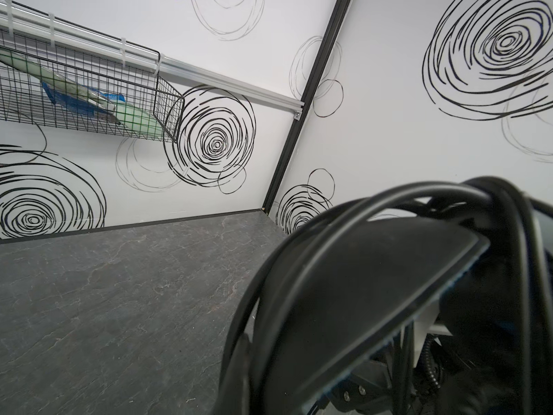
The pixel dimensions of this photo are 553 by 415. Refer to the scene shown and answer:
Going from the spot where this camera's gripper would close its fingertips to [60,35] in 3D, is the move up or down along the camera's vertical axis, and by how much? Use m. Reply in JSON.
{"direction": "up", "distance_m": 0.334}

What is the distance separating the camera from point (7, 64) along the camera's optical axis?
0.265m

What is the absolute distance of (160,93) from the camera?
21.58 inches

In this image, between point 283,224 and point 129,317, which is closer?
point 129,317

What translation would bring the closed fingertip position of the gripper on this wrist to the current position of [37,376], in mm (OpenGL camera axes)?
(-356, -188, -224)

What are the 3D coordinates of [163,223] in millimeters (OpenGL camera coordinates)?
(-356, -49, -698)

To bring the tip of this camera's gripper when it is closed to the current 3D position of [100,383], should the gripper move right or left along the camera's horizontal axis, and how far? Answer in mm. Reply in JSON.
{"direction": "left", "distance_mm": 273}

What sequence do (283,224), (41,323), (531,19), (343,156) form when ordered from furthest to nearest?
(283,224) → (343,156) → (531,19) → (41,323)

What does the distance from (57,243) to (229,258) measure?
1.386ft

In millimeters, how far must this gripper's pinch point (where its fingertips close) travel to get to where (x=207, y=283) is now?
532

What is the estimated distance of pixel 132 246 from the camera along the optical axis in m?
0.582

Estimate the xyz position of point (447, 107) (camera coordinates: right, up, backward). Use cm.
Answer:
(41.3, 22.8, -60.5)

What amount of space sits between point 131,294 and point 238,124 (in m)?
0.546

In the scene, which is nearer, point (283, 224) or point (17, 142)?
point (17, 142)

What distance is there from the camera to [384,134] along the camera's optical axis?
0.707 meters

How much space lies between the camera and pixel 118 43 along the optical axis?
432 millimetres

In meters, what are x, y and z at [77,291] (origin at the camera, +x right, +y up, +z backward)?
(-0.410, -0.160, -0.439)

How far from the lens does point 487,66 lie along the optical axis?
553mm

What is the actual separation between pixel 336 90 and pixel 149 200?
69.6 centimetres

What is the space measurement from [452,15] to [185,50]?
0.636 m

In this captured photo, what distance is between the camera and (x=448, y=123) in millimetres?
605

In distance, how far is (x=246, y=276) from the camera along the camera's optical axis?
0.654 meters

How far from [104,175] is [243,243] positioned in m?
0.435

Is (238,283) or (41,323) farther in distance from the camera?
(238,283)

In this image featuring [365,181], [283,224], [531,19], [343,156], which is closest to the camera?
[531,19]

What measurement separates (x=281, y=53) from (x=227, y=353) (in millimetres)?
798

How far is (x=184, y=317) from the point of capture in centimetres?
48.3
